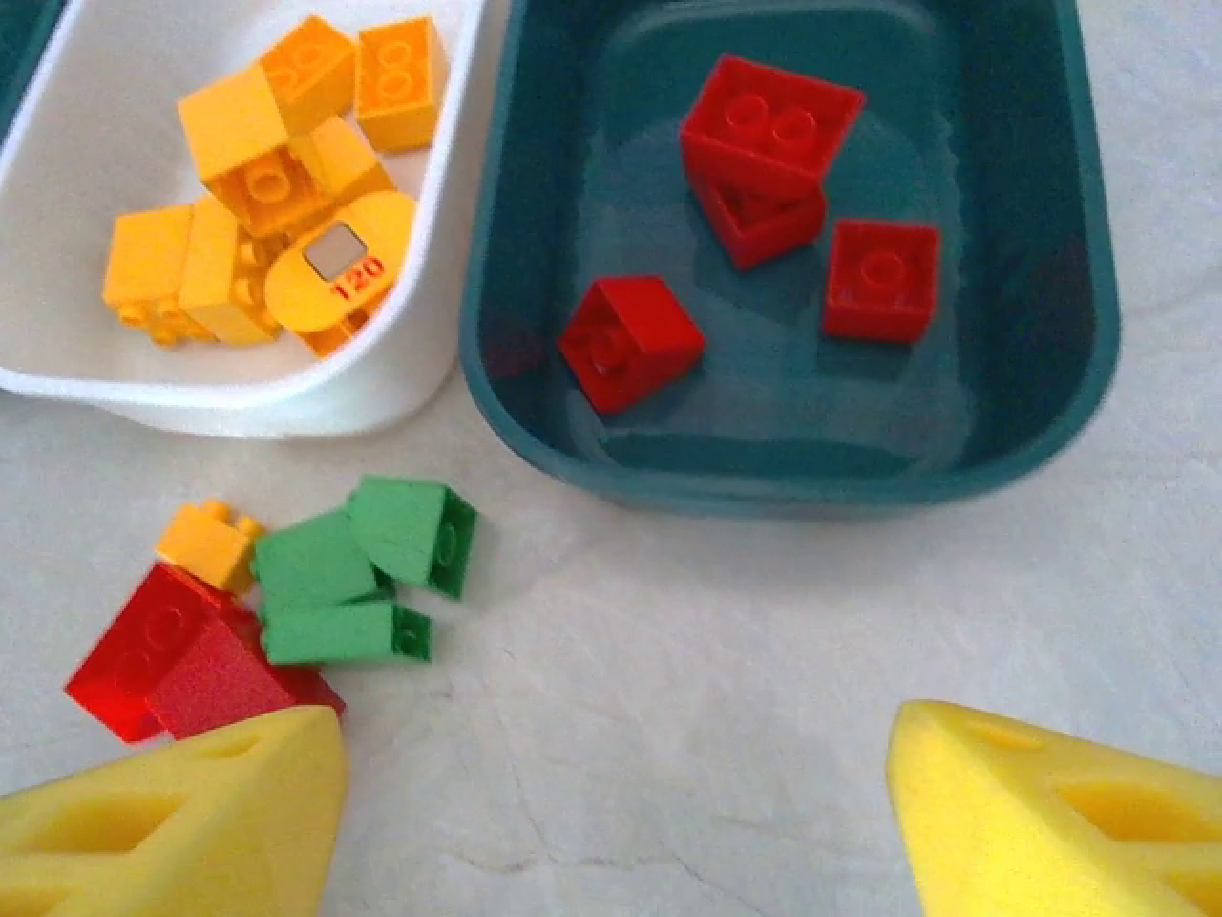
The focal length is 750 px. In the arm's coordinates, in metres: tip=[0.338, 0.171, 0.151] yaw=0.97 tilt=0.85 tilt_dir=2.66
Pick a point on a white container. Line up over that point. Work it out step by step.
White container: at (96, 151)
Spot straight below the gripper: (676, 754)
Offset right in the picture ≈ -0.208 m
Offset up in the picture ≈ 0.215 m
Picture right, in the arm's axes = (cos(yaw), sin(yaw)) = (cos(0.97), sin(0.97)) = (0.565, 0.825)
Picture up, in the arm's axes = (-sin(yaw), cos(yaw)) = (-0.825, 0.565)
Move = offset right × picture right + offset up × picture up = -0.208 × (0.565, 0.825) + 0.215 × (-0.825, 0.565) = (-0.295, -0.050) m
New position = tip + move = (0.338, 0.171) + (-0.295, -0.050) = (0.043, 0.121) m
Distance to move = √((-0.295)² + (-0.050)²) = 0.299 m
Already lined up (within 0.02 m)? 0.299 ≥ 0.02, so no
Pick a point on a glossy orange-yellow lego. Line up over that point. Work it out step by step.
Glossy orange-yellow lego: at (333, 277)
Spot straight below the gripper: (676, 754)
Offset right in the picture ≈ -0.108 m
Offset up in the picture ≈ 0.152 m
Picture right, in the arm's axes = (cos(yaw), sin(yaw)) = (cos(0.97), sin(0.97)) = (0.565, 0.825)
Picture up, in the arm's axes = (-sin(yaw), cos(yaw)) = (-0.825, 0.565)
Move = offset right × picture right + offset up × picture up = -0.108 × (0.565, 0.825) + 0.152 × (-0.825, 0.565) = (-0.186, -0.003) m
New position = tip + move = (0.338, 0.171) + (-0.186, -0.003) = (0.152, 0.168) m
Distance to move = √((-0.186)² + (-0.003)²) = 0.186 m
Already lined up (within 0.02 m)? 0.186 ≥ 0.02, so no
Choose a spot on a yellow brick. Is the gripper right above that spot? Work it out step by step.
Yellow brick: at (401, 56)
Spot straight below the gripper: (676, 754)
Offset right in the picture ≈ -0.097 m
Offset up in the picture ≈ 0.264 m
Picture right, in the arm's axes = (cos(yaw), sin(yaw)) = (cos(0.97), sin(0.97)) = (0.565, 0.825)
Picture up, in the arm's axes = (-sin(yaw), cos(yaw)) = (-0.825, 0.565)
Move = offset right × picture right + offset up × picture up = -0.097 × (0.565, 0.825) + 0.264 × (-0.825, 0.565) = (-0.273, 0.069) m
New position = tip + move = (0.338, 0.171) + (-0.273, 0.069) = (0.065, 0.240) m
Distance to move = √((-0.273)² + 0.069²) = 0.282 m
Lined up (within 0.02 m)? 0.282 ≥ 0.02, so no
